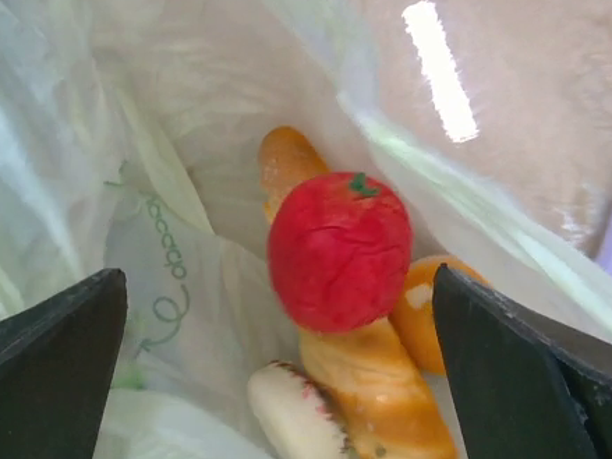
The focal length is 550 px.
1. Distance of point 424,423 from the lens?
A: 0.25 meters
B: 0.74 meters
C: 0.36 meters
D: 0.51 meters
A
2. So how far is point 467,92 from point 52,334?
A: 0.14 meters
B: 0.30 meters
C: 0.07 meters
B
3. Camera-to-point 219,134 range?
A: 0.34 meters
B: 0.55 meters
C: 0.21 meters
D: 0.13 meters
A
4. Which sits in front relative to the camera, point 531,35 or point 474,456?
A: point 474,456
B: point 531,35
A
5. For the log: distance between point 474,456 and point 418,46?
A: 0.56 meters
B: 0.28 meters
B
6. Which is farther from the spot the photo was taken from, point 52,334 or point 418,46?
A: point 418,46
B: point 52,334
A
